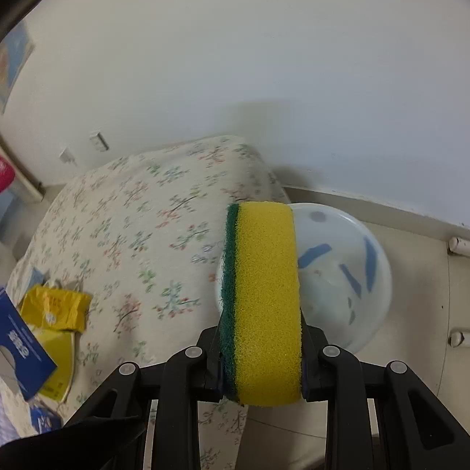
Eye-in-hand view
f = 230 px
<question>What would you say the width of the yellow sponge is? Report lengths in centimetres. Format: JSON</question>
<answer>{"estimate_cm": 2.4}</answer>
